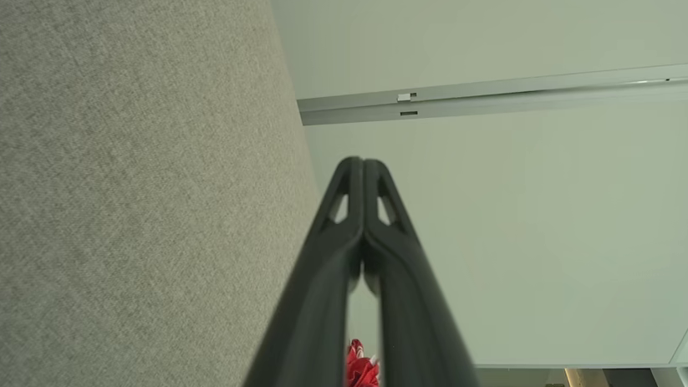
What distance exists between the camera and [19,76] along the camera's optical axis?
12.5 cm

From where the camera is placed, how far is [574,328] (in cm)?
109.2

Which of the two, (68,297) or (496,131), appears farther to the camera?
(496,131)

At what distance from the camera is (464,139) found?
0.77 metres

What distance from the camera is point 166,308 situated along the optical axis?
0.651 feet

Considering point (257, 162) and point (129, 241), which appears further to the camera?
point (257, 162)

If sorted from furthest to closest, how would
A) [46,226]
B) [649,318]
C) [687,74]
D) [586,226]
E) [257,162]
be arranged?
[649,318], [586,226], [687,74], [257,162], [46,226]

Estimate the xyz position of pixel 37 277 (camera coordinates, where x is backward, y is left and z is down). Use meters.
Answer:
(-0.136, 0.101, 0.028)

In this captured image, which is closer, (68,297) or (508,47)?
(68,297)

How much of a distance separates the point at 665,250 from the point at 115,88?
3.620 feet

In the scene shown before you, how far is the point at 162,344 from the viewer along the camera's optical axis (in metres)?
0.20

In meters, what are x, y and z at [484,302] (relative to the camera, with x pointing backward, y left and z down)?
(-1.055, -0.354, 0.274)

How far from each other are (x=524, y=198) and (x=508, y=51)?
32.7 centimetres

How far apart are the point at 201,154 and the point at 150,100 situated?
47 millimetres

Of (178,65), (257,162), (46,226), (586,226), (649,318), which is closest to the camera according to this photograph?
(46,226)

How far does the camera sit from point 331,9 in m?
0.63

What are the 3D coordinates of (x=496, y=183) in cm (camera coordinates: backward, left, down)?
(-82.5, -30.8, -2.1)

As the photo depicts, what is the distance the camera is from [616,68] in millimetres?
641

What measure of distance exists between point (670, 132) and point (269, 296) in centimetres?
78.2

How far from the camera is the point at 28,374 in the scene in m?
0.14

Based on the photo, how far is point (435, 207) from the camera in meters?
0.88

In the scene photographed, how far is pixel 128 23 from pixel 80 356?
13.4 cm

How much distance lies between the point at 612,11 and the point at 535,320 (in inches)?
31.06
